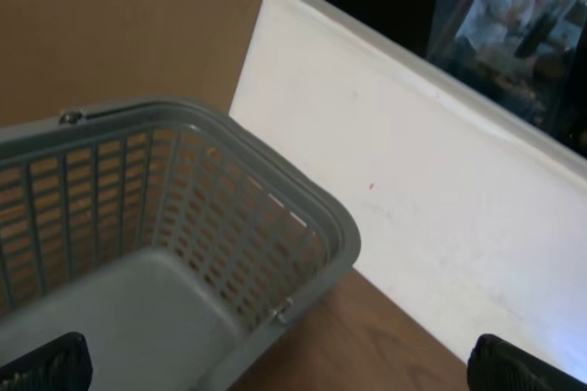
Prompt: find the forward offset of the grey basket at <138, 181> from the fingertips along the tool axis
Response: about 38.7 centimeters

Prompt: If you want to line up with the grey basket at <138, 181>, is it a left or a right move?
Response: left

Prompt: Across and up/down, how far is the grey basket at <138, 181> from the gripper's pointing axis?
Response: 17.3 centimeters left / 10.2 centimeters down

